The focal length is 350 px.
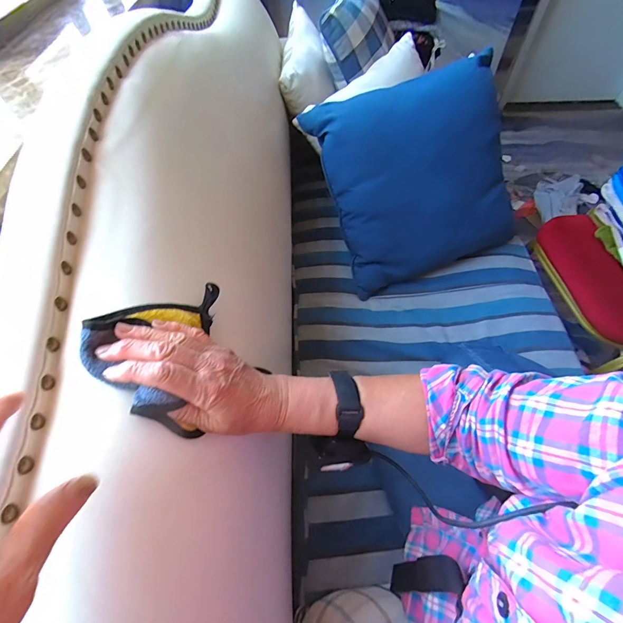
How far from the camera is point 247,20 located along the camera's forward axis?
1.044 metres

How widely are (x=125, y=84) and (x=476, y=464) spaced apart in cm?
61.5

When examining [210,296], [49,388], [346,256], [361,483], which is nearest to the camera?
[49,388]

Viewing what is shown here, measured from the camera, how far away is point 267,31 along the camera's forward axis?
43.46 inches

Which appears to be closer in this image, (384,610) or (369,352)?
(384,610)

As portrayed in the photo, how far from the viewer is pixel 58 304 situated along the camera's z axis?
31.6cm

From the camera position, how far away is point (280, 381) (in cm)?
36.9

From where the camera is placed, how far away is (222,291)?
2.547 ft

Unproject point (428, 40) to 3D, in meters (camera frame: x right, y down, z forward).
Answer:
(0.409, -0.941, 1.203)

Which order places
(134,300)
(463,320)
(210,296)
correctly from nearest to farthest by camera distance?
(134,300) < (210,296) < (463,320)

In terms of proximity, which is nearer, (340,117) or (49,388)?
(49,388)

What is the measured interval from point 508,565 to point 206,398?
0.805 feet

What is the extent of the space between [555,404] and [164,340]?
0.334m

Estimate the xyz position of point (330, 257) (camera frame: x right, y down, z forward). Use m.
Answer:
(0.054, -0.151, 0.964)

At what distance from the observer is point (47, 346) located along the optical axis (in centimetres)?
30.2

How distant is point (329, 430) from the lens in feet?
1.187

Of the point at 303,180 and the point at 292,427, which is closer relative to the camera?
the point at 292,427

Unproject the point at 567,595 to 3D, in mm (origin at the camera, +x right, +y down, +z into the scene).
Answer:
(123, 136, 166)

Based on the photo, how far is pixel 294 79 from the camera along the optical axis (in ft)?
2.975

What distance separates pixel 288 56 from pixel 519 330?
3.156ft

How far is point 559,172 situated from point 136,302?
2.277 m

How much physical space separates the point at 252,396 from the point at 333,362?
45.4 centimetres

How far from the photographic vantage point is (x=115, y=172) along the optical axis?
381 millimetres
